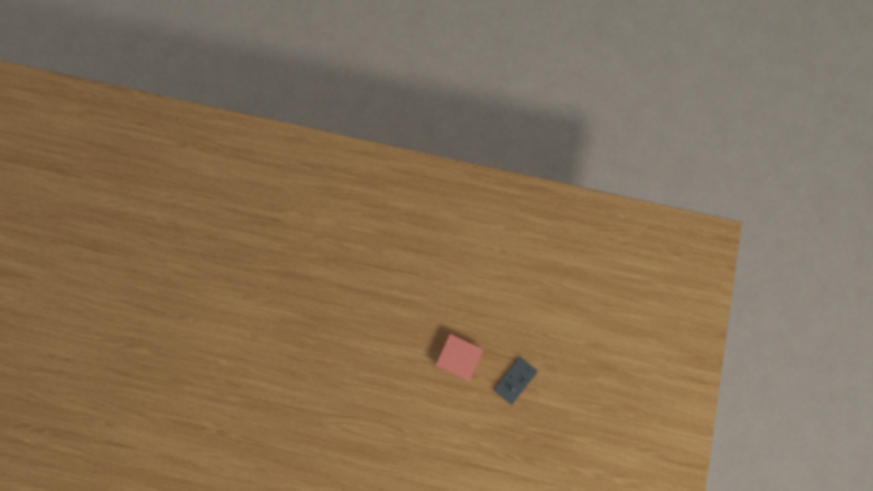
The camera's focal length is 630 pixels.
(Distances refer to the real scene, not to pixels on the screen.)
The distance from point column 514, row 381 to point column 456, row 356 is 12.0 cm.
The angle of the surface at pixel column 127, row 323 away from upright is 90°.
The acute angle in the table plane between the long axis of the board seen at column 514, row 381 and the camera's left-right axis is 50°.
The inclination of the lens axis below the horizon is 79°.
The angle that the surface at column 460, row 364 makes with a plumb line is 89°.
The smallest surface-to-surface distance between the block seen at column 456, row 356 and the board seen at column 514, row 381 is 4.8 cm.
